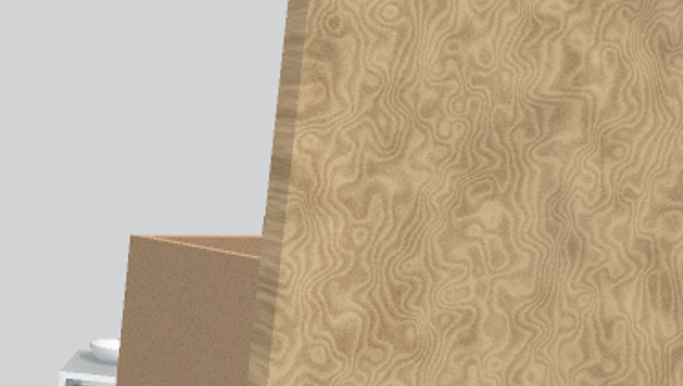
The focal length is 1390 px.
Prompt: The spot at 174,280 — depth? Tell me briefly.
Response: Looks like 41.8 inches.

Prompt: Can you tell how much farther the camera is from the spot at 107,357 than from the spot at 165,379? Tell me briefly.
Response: 70.8 inches more distance.

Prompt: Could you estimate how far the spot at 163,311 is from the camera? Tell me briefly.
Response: Somewhere near 42.0 inches.

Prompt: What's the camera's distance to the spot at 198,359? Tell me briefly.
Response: 41.1 inches from the camera.

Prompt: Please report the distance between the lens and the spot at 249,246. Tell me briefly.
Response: 46.9 inches, roughly.

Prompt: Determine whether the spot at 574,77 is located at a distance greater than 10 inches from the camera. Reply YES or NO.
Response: YES

